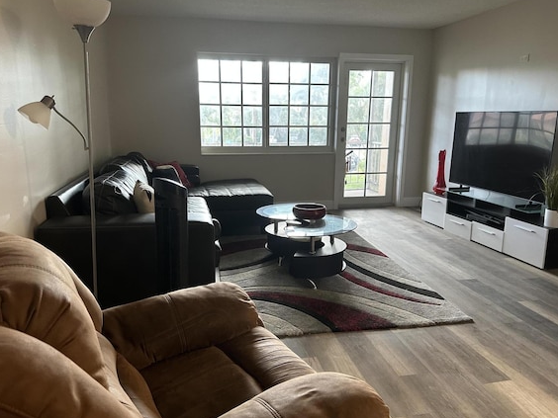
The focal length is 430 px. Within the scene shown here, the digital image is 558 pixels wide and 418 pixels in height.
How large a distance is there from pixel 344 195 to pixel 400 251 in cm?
201

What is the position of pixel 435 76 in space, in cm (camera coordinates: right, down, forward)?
(205, -173, 569)

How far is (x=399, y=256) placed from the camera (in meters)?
3.95

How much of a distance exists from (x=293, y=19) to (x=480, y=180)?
2793 millimetres

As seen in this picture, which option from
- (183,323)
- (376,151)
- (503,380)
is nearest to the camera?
(183,323)

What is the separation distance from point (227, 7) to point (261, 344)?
4.00 metres

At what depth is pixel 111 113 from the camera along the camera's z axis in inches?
202

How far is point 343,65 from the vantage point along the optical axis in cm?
557

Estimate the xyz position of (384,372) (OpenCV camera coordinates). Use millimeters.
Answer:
(531, 823, 2189)

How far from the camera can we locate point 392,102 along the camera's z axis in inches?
232

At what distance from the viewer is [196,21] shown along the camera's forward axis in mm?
5090

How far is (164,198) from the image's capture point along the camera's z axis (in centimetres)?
233

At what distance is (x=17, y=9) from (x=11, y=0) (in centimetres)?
9

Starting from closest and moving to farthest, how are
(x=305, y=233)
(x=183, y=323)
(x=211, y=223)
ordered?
(x=183, y=323) < (x=211, y=223) < (x=305, y=233)

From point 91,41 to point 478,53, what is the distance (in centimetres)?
412

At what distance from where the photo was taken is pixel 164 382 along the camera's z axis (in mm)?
1358

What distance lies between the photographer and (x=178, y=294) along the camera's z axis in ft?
5.47

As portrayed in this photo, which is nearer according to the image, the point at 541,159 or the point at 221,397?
the point at 221,397

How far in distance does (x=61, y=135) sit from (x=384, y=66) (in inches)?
165

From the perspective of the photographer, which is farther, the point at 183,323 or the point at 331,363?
the point at 331,363

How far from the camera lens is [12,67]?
2182 millimetres

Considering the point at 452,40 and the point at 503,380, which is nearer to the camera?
the point at 503,380

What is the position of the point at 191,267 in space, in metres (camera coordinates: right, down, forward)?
(-0.52, 0.35, 2.59)
